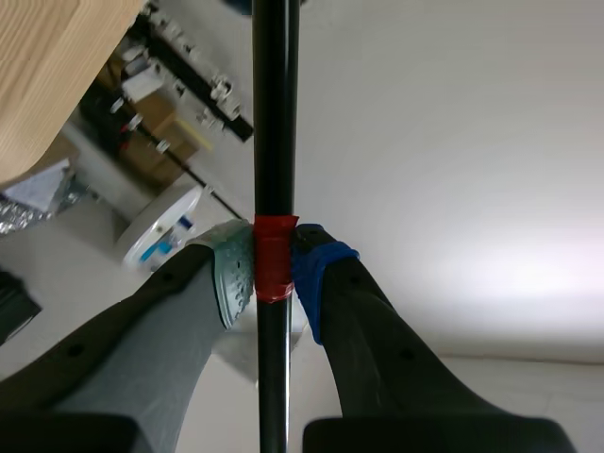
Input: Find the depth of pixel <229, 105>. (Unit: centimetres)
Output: 159.3 cm
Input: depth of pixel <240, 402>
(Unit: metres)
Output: 2.243 m
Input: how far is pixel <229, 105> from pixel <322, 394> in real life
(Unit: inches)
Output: 76.9 in
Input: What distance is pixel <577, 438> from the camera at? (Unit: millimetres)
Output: 1505 mm
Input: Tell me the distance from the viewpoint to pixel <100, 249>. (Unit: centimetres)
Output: 203.4 cm
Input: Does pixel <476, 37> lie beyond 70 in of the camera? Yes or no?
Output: no
